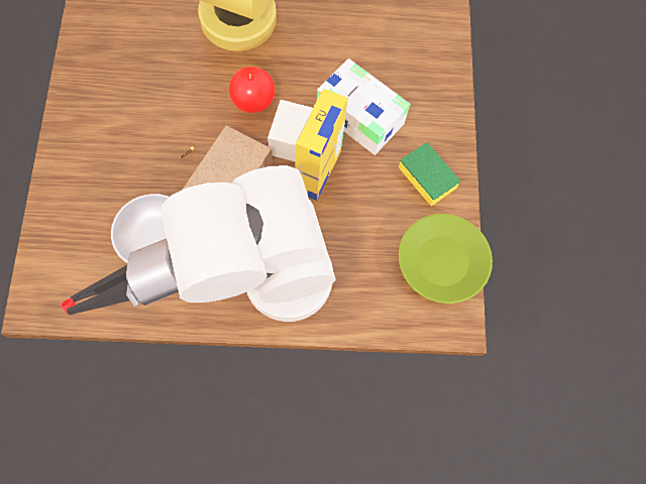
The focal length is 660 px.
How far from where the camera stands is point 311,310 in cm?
101.5

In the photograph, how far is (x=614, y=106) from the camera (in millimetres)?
2202

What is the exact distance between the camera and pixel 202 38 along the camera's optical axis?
1207mm

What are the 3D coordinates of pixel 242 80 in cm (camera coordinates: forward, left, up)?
(110.0, 13.3, 26.9)

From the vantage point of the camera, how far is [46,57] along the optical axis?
7.149ft

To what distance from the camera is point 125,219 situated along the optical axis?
107.0 cm

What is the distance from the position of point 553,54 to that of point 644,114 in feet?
1.17

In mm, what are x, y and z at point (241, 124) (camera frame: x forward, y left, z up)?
(1152, 141, 204)

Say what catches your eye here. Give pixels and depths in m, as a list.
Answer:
- block [287, 129]: 1.082 m
- plate [445, 258]: 1.081 m
- sponge [429, 173]: 1.103 m
- box [321, 141]: 0.951 m

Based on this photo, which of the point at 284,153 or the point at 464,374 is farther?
the point at 464,374

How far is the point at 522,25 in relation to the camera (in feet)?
7.53

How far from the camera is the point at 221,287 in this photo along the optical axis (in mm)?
801

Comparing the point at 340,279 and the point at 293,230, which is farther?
the point at 340,279

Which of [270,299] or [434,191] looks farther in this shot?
[434,191]

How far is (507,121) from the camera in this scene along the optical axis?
2167mm

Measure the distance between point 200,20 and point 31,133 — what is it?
1.14m

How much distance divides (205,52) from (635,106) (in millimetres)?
1609

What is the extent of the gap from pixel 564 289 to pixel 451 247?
3.417ft
